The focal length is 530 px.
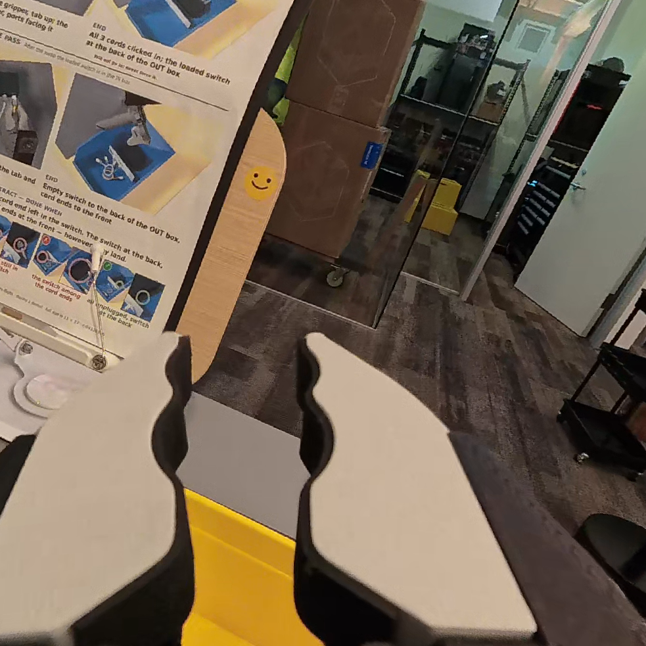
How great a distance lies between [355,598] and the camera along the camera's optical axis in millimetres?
66

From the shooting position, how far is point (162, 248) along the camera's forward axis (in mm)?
405

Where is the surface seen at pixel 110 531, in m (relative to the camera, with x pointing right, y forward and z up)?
(-0.031, 0.070, -0.030)

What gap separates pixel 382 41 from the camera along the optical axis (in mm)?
2825

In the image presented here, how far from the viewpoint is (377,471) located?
8.6cm

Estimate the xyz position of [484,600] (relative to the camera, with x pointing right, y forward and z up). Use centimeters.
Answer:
(2.0, 6.7, -3.5)

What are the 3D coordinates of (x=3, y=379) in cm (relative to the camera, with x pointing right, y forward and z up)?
(-34.9, 52.7, -6.2)

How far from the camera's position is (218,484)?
515 millimetres

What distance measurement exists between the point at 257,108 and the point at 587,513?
6.976 feet

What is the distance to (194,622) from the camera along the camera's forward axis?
37.6cm

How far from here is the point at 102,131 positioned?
0.405 metres

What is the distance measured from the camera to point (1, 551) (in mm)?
65

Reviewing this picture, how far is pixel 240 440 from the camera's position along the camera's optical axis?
0.592 metres
